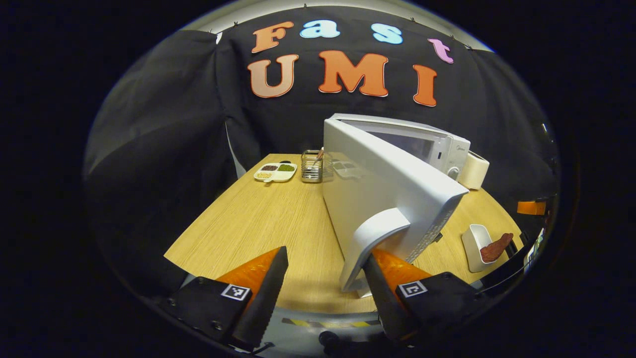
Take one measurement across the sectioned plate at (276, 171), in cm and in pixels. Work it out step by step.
Actual size ≈ 18.1 cm
Edges: (255, 172), (295, 171)
Apparent size = √((295 - 255)² + (172 - 171)²) = 40 px
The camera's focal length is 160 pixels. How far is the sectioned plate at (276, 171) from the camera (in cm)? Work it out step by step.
Depth = focal length · actual size / apparent size = 160 · 18.1 / 40 = 72.4 cm
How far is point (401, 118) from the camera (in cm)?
77.2
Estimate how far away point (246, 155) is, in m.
1.131
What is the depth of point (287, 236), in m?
0.371
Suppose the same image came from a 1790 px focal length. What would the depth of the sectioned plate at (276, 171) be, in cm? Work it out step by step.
Depth = focal length · actual size / apparent size = 1790 · 18.1 / 40 = 810.0 cm
